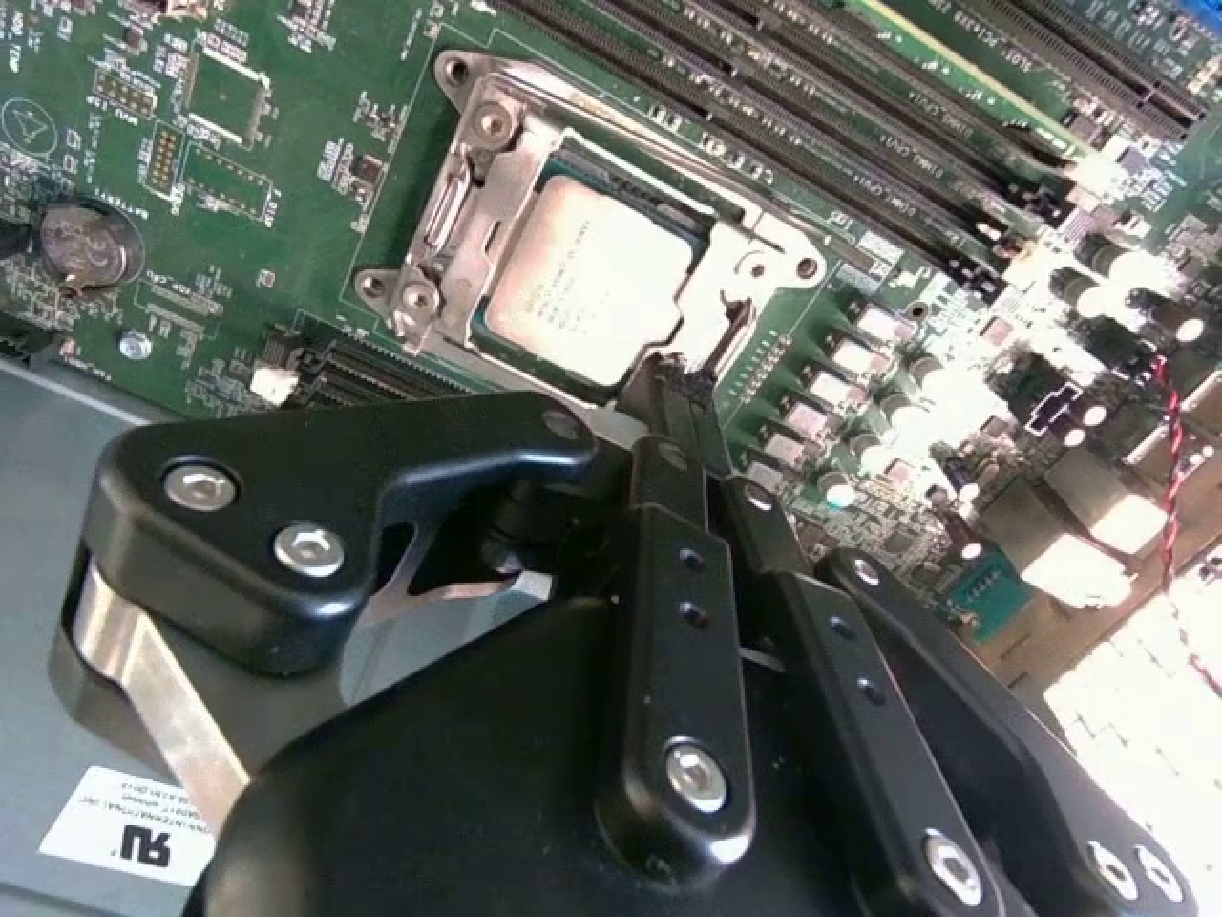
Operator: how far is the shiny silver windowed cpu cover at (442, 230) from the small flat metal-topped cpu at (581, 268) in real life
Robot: about 3.4 centimeters
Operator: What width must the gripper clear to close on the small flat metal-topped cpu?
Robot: about 4.3 centimeters
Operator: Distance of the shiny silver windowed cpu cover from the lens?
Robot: about 17.8 centimeters
